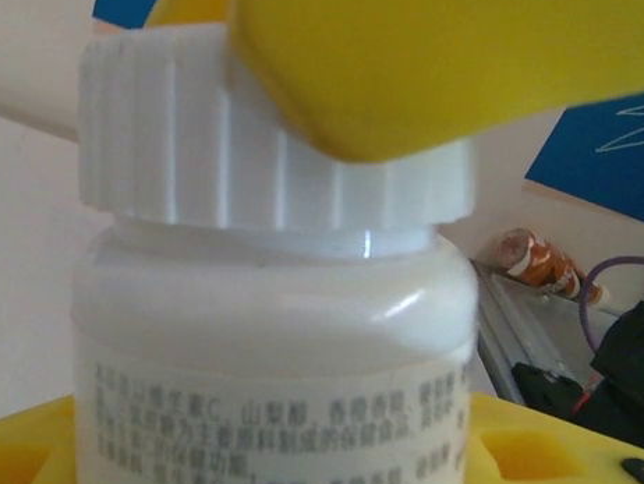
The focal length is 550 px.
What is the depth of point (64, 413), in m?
0.077
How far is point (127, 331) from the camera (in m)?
0.054
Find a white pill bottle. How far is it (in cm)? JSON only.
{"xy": [268, 398], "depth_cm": 5.0}
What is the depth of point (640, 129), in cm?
62.6
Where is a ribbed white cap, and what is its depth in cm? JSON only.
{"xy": [226, 133], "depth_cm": 5.0}
